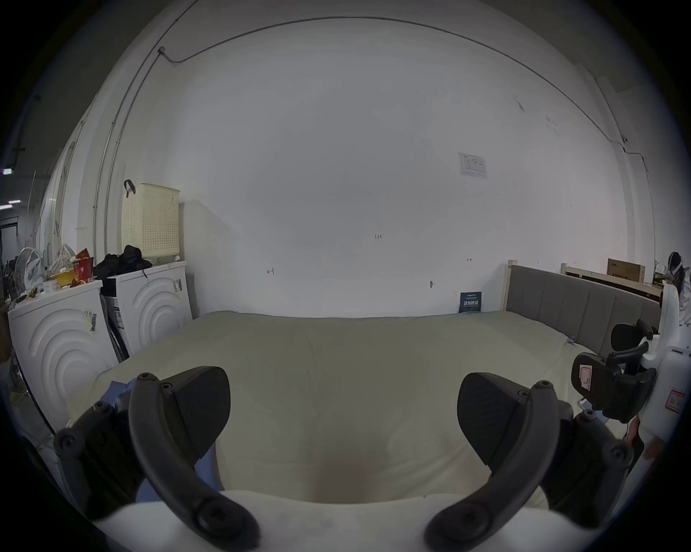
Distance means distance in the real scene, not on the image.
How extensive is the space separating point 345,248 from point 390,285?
33.7cm

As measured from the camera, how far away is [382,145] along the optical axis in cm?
104.0

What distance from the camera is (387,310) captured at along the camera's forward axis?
119.8 cm

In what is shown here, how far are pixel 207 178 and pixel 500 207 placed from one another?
6.577ft

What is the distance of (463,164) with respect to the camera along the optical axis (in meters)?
1.043

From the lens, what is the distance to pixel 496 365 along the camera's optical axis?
556 mm

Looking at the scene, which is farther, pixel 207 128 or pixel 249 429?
pixel 207 128

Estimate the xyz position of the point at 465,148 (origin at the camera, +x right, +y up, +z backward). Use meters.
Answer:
(0.789, 0.854, -1.023)

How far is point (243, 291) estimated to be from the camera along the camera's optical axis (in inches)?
46.84

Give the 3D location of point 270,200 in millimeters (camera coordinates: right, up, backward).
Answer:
(-445, 452, -1101)

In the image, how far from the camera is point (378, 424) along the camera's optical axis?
0.394 metres

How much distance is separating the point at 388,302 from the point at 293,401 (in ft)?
2.754

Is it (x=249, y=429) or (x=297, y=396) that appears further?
(x=297, y=396)

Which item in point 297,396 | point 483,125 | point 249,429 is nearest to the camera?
point 249,429

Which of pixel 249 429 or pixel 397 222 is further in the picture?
pixel 397 222

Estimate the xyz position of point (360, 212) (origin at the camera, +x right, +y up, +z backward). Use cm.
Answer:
(8.2, 36.1, -111.0)

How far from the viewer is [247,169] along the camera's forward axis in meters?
1.066

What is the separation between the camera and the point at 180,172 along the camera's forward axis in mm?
1055

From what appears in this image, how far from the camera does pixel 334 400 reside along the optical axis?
48.7 centimetres

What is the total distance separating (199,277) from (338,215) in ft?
3.403

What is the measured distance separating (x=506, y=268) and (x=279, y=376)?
1.470m

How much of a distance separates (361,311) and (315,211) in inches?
25.11

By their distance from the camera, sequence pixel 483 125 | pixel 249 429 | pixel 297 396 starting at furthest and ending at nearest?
pixel 483 125 → pixel 297 396 → pixel 249 429
